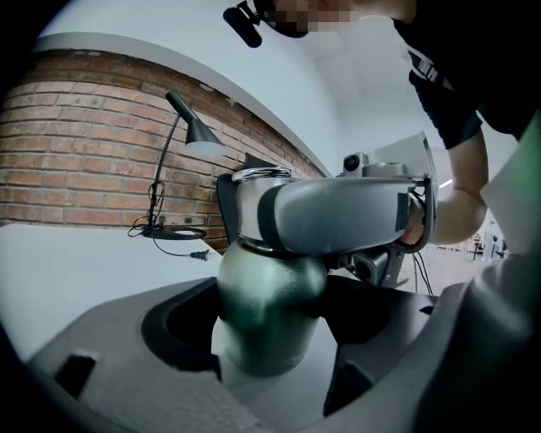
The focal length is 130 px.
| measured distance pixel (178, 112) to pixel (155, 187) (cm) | 26.6 |
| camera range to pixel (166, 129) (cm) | 37.0 |
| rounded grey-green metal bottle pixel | (268, 295) |
